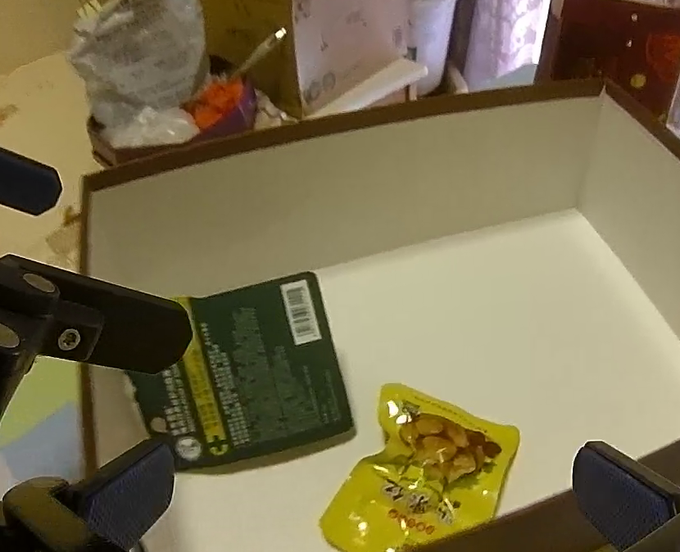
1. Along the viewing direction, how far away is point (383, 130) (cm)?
~36.2 cm.
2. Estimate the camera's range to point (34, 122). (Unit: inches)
~46.7 in.
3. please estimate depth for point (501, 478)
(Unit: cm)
~29.1 cm.
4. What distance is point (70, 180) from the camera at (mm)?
~1018 mm.
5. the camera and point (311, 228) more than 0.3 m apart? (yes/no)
Yes.
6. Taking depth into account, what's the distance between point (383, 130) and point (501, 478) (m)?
~0.211 m.
